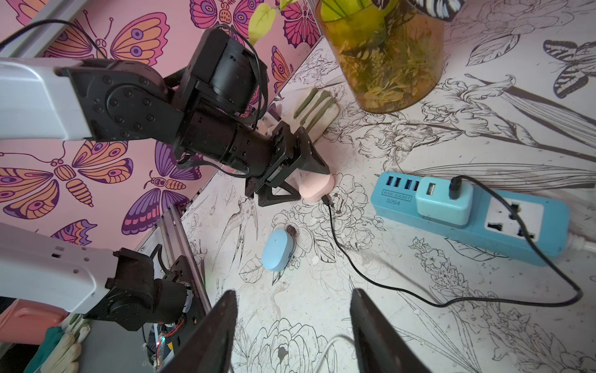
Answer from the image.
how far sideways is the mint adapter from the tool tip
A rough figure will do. right: 13 cm
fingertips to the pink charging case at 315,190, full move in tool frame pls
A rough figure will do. right: 3 cm, then down: 7 cm, then forward: 23 cm
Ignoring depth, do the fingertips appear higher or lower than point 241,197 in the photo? lower
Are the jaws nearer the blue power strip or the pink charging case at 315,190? the blue power strip
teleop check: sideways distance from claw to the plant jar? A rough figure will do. right: 13 cm
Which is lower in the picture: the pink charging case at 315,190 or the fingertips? the fingertips
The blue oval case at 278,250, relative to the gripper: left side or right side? left
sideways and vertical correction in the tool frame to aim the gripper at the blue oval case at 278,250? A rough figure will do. left: 2 cm, then down: 14 cm
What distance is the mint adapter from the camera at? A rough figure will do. 18 cm
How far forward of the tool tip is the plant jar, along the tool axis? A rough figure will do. 27 cm
